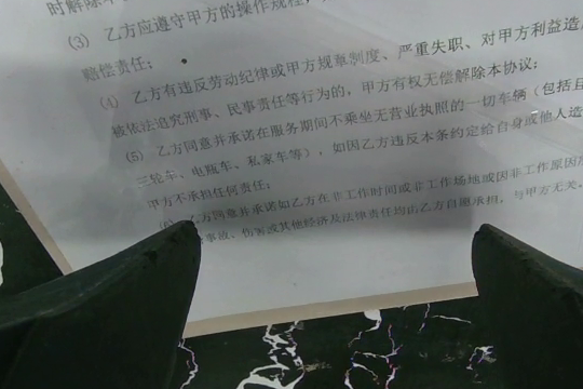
Operator: fingertips to the paper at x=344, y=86 under 100 mm?
[A] No
[B] Yes
Robot: B
